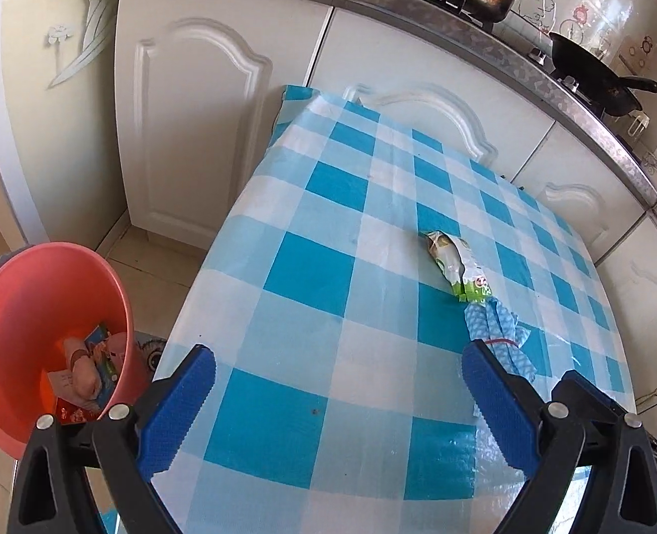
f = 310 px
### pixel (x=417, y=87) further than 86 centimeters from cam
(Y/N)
N

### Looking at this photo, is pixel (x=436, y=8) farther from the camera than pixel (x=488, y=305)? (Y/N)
Y

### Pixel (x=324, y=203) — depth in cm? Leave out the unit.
26.5

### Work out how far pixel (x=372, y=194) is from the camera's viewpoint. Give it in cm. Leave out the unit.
29.8

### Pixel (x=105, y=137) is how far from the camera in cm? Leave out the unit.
57.1

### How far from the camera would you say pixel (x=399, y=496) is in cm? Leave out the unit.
13.8

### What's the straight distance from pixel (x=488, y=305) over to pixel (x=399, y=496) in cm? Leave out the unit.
15.3

